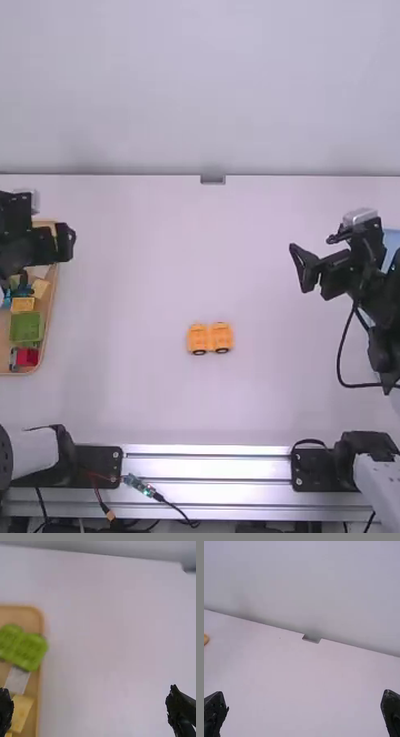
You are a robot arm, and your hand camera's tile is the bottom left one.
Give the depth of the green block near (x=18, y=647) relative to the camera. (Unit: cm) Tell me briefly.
25.6 centimeters or so.

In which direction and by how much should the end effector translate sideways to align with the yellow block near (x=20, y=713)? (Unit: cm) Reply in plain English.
Roughly 10.0 centimeters to the left for the yellow block near (x=20, y=713).

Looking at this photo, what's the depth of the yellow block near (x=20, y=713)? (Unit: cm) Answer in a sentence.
The yellow block near (x=20, y=713) sits about 23.7 centimeters away.

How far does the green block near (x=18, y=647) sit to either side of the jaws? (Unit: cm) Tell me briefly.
Maybe 11.1 centimeters to the left.

